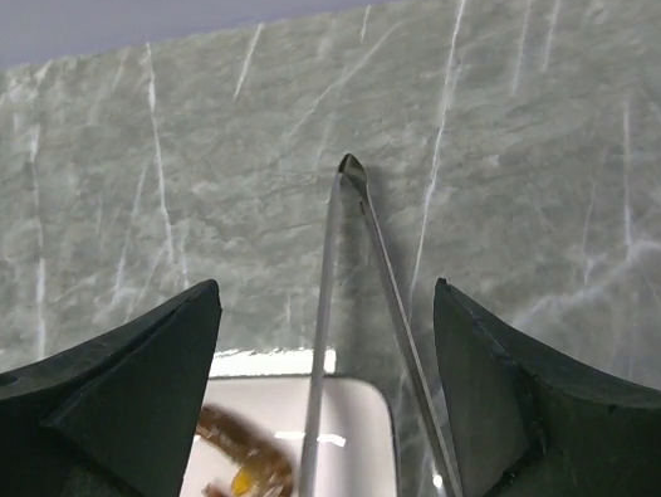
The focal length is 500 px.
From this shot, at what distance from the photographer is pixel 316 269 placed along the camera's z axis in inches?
12.31

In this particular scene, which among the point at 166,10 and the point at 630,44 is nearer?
the point at 630,44

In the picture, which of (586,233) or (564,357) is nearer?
(564,357)

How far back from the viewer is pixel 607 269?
279 mm

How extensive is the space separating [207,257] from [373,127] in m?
0.140

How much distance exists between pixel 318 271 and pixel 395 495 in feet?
0.434

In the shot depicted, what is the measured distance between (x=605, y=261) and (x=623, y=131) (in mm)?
83

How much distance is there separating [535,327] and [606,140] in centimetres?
12.4

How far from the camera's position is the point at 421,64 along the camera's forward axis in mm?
331

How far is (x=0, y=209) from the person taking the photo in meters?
0.370

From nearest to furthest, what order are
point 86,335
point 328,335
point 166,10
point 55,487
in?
point 55,487, point 328,335, point 86,335, point 166,10

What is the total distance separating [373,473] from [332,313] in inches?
3.63

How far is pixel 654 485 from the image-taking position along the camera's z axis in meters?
0.048

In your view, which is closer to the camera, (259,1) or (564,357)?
(564,357)

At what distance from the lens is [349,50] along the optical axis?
0.345 metres

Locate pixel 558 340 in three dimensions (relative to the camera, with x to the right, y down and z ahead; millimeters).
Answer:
(128, 52, 276)

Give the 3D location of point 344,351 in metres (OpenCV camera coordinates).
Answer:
(0.009, 0.061, 0.298)

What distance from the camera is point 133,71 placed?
0.377m

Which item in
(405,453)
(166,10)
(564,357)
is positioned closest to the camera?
(564,357)

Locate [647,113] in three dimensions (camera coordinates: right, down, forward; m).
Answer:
(0.195, -0.083, 0.295)

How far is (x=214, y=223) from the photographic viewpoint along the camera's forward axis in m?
0.334

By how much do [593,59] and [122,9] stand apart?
32.9cm

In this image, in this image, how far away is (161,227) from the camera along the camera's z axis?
0.340 m
